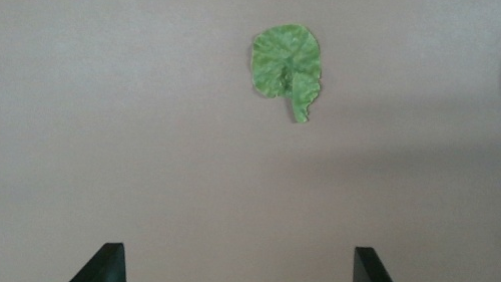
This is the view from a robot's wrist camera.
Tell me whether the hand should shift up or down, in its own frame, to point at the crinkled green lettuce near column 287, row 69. up
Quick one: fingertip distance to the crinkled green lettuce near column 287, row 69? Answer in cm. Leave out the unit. 44.6
